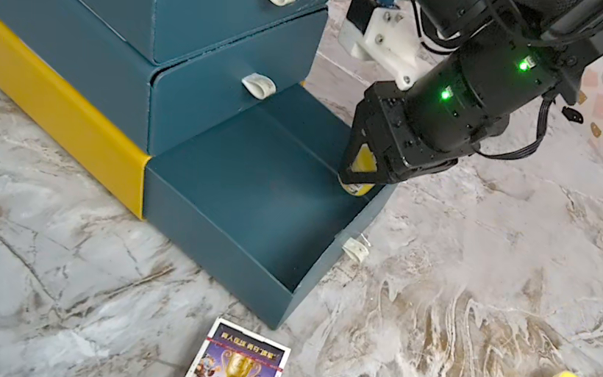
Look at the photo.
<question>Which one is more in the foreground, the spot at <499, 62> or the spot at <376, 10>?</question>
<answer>The spot at <499, 62> is the nearer one.</answer>
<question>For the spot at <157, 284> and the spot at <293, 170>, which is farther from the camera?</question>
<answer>Farther: the spot at <293, 170></answer>
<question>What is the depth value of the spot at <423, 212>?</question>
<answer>It's roughly 53.7 cm from the lens.</answer>
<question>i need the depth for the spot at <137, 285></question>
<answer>The camera is 40.6 cm from the spot at <137, 285>.</answer>
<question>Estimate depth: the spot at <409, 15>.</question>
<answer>The camera is 38.8 cm from the spot at <409, 15>.</answer>
